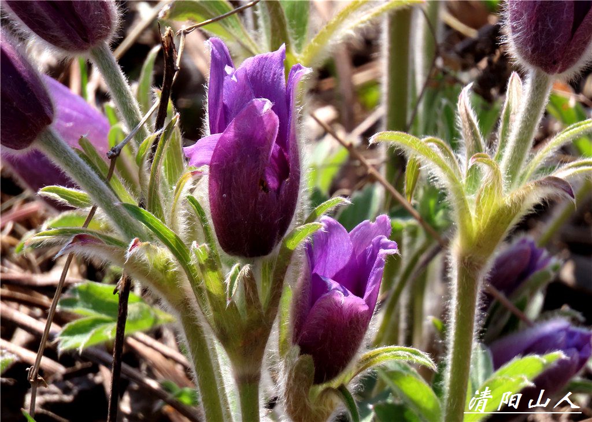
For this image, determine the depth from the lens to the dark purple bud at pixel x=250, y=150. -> The camera is 187 millimetres from the dark purple bud at pixel x=250, y=150.
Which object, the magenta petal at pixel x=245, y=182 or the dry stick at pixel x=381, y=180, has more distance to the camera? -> The dry stick sits farther back.
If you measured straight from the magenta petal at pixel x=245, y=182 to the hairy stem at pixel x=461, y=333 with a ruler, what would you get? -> ~64 millimetres
